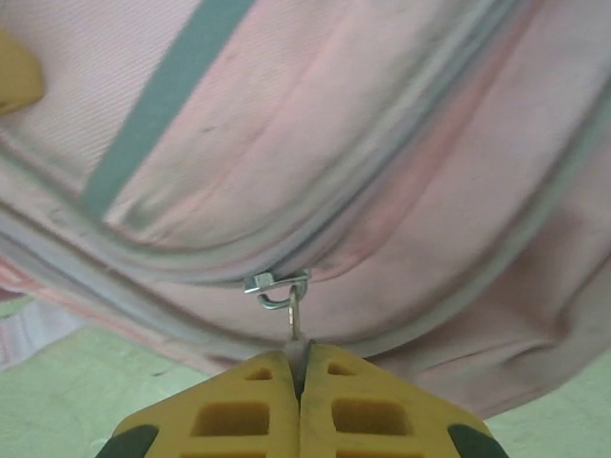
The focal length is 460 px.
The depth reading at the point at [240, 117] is 5.0 inches.
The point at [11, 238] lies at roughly 6.3 inches from the camera.
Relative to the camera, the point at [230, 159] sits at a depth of 5.1 inches.
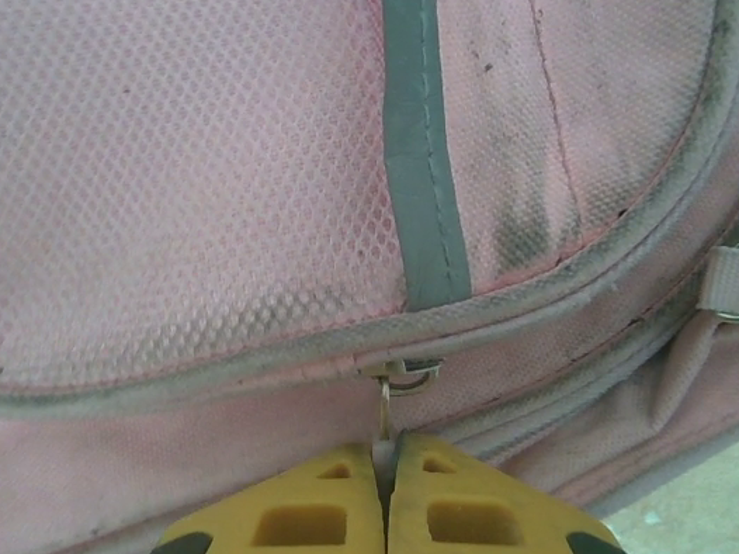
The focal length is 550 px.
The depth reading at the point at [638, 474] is 4.3 inches.
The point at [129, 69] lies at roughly 3.3 inches from the camera.
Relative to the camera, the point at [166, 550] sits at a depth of 2.4 inches.
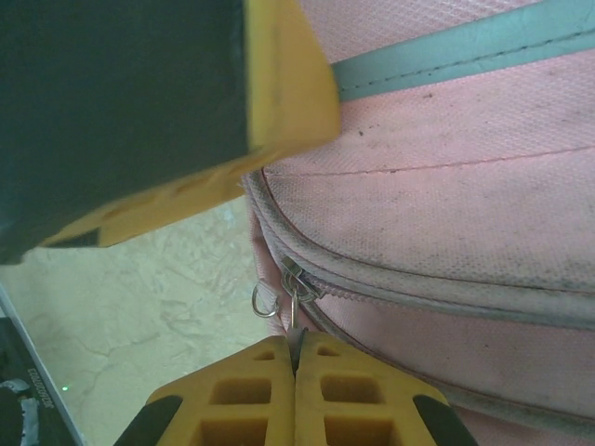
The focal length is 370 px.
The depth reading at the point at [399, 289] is 3.3 inches.
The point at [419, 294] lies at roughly 3.3 inches from the camera.
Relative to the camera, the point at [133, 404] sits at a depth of 10.0 inches.
